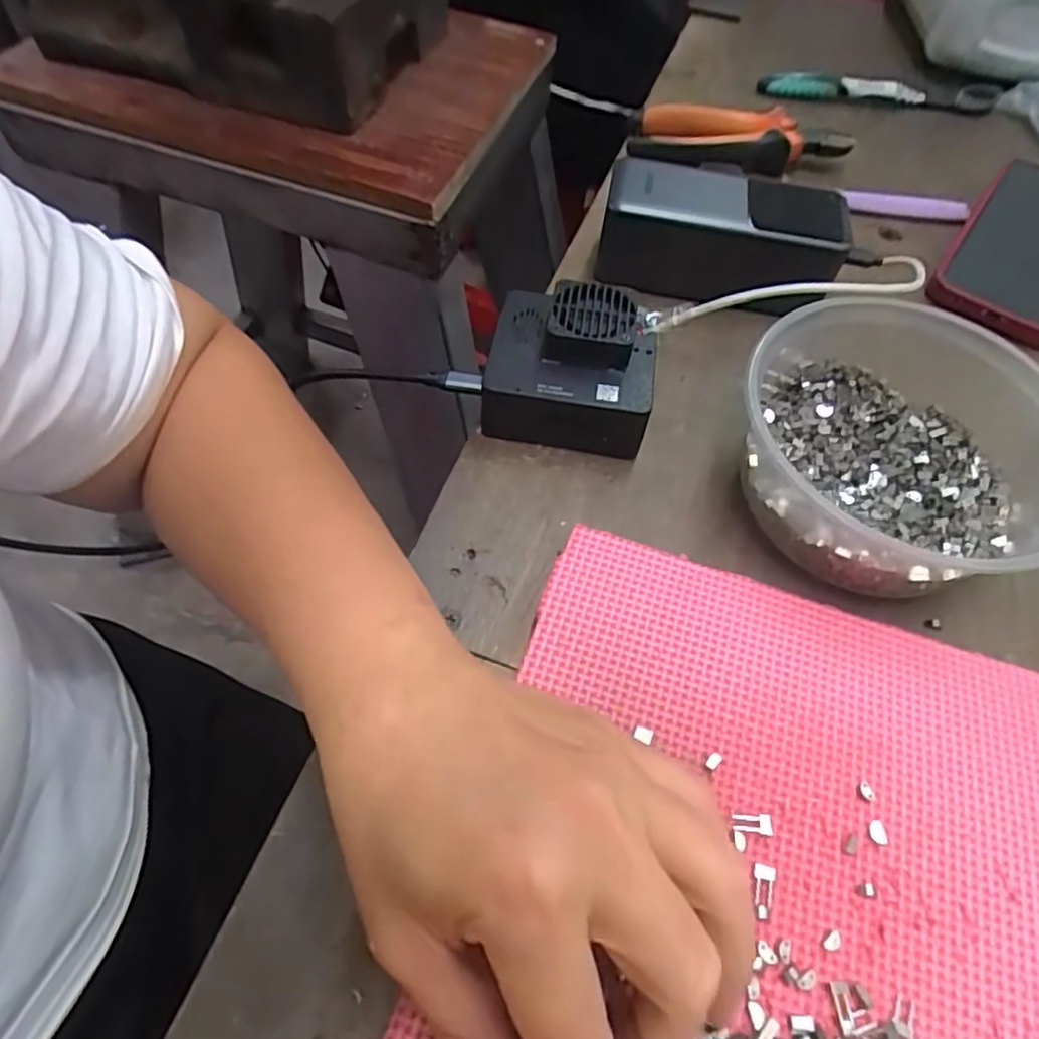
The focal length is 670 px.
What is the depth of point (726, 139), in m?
0.459
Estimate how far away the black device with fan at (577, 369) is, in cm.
32.4
